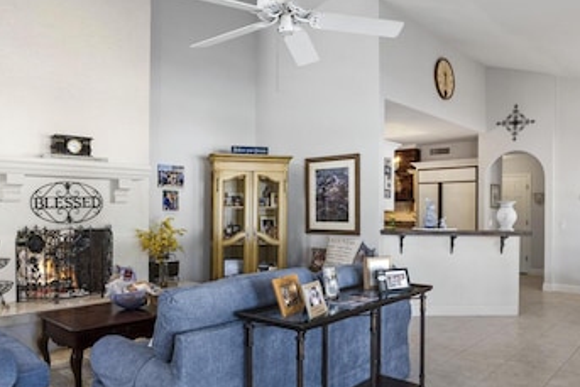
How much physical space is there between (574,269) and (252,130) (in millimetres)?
5316

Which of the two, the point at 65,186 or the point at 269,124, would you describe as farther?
the point at 269,124

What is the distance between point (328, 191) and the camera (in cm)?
629

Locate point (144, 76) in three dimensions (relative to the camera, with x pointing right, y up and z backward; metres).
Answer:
(-1.55, 1.25, -5.58)

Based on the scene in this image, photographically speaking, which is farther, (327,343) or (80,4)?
(80,4)

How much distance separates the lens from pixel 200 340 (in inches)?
90.2

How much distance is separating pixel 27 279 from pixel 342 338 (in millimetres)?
3143

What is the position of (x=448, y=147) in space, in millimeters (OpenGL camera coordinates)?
(2983, 847, -9614)

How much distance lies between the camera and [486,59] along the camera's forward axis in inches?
315

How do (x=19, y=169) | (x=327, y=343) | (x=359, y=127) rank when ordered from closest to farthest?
1. (x=327, y=343)
2. (x=19, y=169)
3. (x=359, y=127)

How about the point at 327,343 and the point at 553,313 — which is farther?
the point at 553,313

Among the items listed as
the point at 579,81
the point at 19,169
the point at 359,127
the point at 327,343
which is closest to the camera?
the point at 327,343

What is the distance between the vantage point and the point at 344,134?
242 inches

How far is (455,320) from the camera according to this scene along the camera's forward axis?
5790 millimetres

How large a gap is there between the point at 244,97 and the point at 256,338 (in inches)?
194

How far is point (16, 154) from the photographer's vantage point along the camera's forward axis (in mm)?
4627

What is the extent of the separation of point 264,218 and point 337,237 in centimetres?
96

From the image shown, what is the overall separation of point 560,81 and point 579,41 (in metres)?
2.53

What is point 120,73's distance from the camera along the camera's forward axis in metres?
5.39

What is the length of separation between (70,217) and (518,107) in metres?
6.89

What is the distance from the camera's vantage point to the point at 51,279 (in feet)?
15.8

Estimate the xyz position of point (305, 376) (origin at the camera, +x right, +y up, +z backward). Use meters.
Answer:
(0.08, -1.00, -2.79)

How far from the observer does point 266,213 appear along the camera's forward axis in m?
6.50
